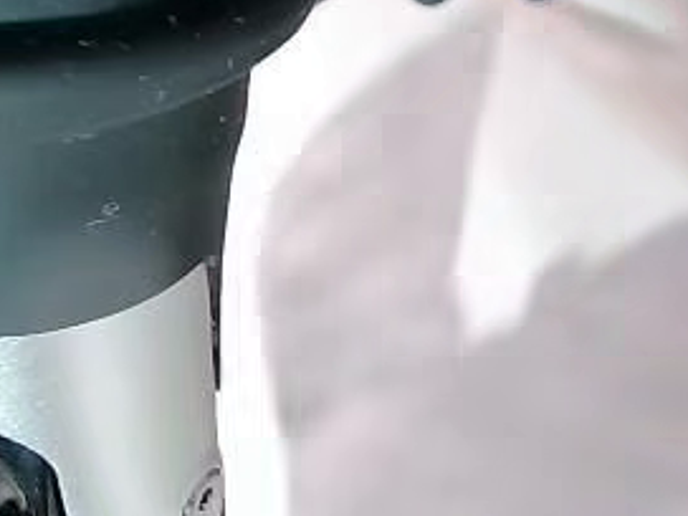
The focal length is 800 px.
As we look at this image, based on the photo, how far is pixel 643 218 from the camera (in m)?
0.367

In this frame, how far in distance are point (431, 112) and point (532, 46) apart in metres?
0.063

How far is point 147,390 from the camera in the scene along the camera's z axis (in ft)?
0.233

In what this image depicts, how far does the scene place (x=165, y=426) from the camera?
2.91 inches

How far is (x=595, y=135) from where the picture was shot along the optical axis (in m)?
0.380

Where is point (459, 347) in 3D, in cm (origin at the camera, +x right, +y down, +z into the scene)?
(5.6, 4.2, 37.9)

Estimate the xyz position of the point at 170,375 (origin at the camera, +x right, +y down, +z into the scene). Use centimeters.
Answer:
(-1.5, 1.0, 7.2)

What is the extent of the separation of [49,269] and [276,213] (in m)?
0.406

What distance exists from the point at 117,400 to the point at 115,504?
10 mm

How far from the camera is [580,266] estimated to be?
14.20 inches

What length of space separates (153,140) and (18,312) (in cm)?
1.7

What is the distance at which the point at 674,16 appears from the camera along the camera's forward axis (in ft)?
1.453

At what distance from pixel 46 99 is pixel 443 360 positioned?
13.52 inches

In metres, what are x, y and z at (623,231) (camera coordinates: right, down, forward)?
(0.132, -0.012, 0.365)

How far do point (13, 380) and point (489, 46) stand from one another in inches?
14.42

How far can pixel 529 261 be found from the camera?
0.367 meters

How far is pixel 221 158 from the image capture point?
67 millimetres

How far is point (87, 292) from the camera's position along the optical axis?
0.064 m
